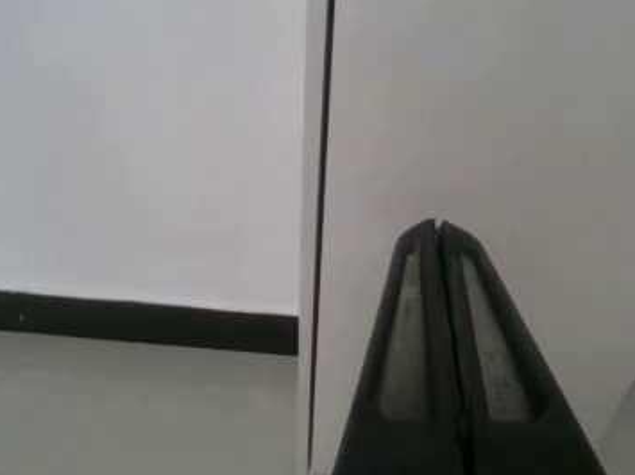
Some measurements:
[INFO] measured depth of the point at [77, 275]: 0.744 meters.
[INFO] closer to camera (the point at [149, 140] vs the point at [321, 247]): The point at [321, 247].
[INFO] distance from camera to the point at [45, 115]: 0.621 meters.
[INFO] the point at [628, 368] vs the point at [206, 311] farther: The point at [206, 311].
